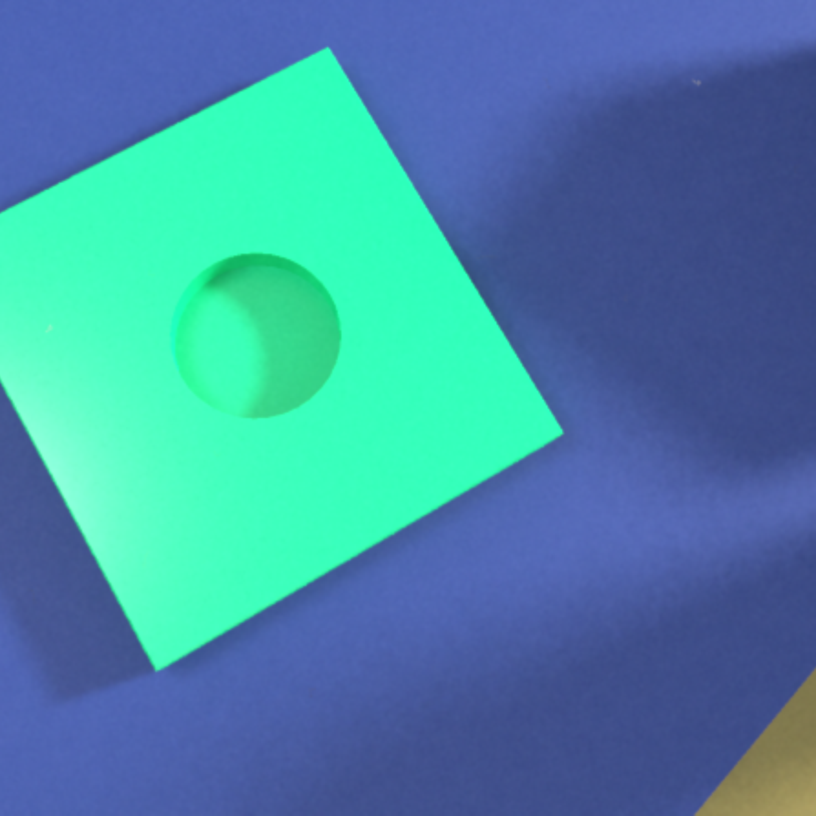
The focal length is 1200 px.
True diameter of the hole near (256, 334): 42 millimeters
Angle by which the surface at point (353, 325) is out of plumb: 90 deg
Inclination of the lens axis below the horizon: 79 deg
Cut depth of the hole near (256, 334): 11 millimeters
